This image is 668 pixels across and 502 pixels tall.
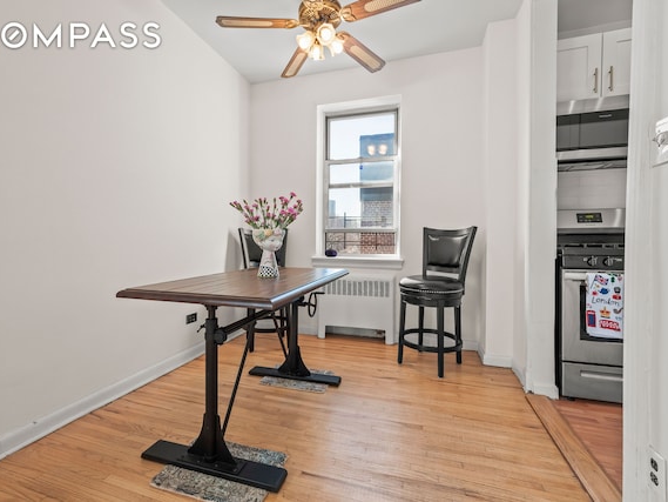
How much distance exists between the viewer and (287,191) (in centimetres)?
395

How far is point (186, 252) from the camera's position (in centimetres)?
302

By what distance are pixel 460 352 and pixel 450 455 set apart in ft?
4.91

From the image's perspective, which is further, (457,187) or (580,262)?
(457,187)

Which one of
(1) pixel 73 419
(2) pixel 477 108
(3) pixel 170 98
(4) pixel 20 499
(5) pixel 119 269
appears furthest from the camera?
(2) pixel 477 108

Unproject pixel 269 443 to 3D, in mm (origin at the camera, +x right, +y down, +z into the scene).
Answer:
(-340, 1007, 1779)

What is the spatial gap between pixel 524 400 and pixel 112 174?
3179mm

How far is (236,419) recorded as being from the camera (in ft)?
6.63

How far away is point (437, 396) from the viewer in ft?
7.75

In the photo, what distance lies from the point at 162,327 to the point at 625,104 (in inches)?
153

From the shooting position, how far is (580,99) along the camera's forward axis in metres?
2.58

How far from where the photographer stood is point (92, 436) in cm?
181

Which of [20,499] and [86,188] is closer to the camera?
[20,499]

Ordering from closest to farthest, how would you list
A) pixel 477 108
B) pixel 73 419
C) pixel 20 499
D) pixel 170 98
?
pixel 20 499, pixel 73 419, pixel 170 98, pixel 477 108

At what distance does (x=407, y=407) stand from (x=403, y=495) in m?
0.79

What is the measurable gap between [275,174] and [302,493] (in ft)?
10.7

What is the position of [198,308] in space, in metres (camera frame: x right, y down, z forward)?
(-1.27, 0.54, 3.17)

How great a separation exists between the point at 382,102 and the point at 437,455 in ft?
10.9

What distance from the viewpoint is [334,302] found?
12.1 ft

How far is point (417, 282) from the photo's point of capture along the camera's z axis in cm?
282

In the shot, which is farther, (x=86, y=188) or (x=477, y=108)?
(x=477, y=108)

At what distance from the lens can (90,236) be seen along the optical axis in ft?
6.93

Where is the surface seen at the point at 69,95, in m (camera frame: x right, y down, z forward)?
(-1.57, -0.92, 1.98)
